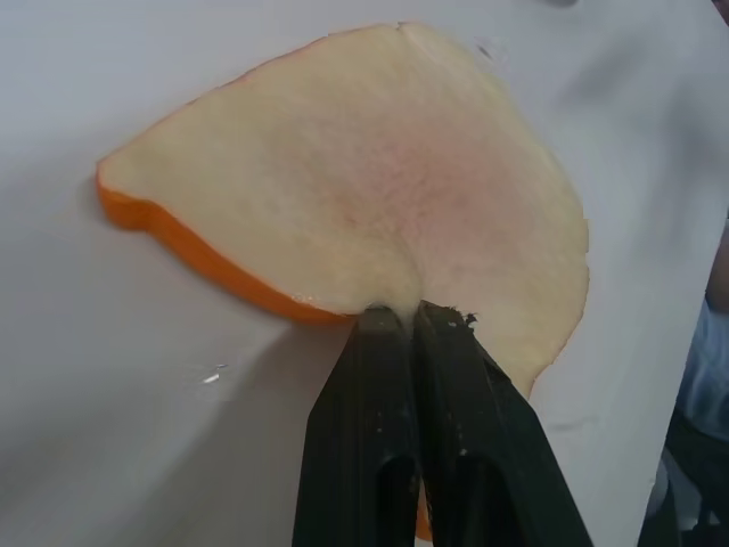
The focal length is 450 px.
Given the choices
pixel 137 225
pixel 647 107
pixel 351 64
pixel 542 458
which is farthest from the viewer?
pixel 647 107

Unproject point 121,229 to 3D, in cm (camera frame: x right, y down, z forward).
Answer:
(-4.6, -0.9, 8.4)

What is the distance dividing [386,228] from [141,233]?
0.174 feet

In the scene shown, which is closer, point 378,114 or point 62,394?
point 62,394

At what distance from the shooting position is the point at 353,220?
103 millimetres

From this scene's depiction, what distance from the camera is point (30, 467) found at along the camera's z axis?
75 millimetres

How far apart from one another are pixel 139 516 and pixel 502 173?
0.408 feet

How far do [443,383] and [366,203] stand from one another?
53mm

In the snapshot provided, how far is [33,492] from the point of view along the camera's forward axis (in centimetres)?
7.4

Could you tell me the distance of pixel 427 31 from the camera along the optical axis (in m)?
0.137

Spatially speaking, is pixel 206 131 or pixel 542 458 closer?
pixel 542 458

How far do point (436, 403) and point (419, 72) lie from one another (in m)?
0.099

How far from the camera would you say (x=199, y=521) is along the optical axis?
0.273 feet

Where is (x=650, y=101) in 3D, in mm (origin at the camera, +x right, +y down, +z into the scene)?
(190, -118, 296)

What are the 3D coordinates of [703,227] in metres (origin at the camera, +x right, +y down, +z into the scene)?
(0.209, -0.032, 0.275)

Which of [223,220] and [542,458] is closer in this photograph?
[542,458]

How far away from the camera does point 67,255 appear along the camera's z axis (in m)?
0.085

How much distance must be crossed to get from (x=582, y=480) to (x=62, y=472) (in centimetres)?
14.6

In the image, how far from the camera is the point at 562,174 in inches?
6.17

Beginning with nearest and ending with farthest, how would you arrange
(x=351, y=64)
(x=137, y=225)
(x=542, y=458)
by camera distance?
(x=542, y=458), (x=137, y=225), (x=351, y=64)

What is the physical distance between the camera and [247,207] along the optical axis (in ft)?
0.294

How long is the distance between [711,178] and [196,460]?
1.213 ft

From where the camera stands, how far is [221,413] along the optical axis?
0.087 meters
